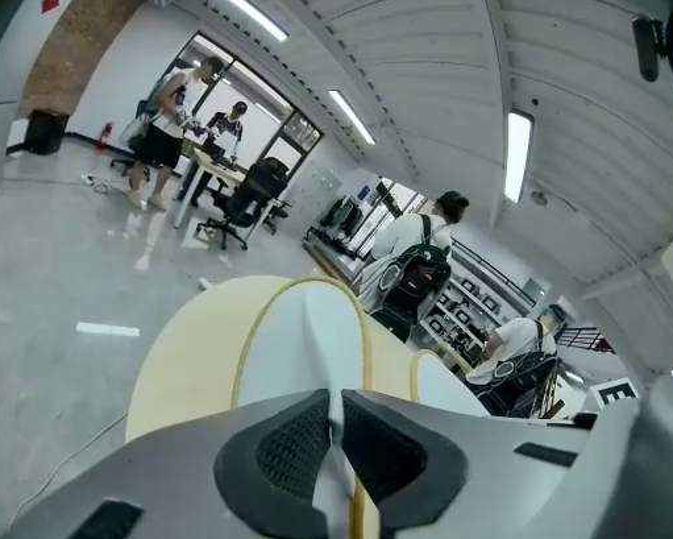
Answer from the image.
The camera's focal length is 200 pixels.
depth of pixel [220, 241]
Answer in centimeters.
It's about 225.4 centimeters away.
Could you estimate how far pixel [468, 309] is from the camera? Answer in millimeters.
That's 2783 millimeters.
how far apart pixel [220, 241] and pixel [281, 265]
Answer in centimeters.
About 94.6 centimeters, straight-line.
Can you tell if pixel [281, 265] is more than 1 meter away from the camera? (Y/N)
Y
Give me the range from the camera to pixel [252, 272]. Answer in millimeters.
2170 millimeters, roughly.
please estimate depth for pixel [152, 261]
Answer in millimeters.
Pixel [152, 261] sits about 1236 millimeters away.
